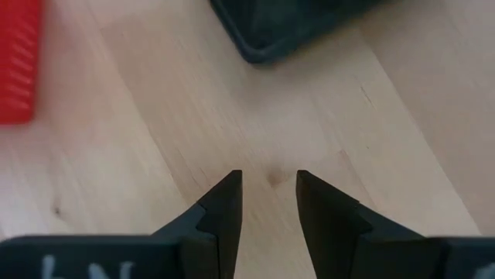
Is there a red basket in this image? yes
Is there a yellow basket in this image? no
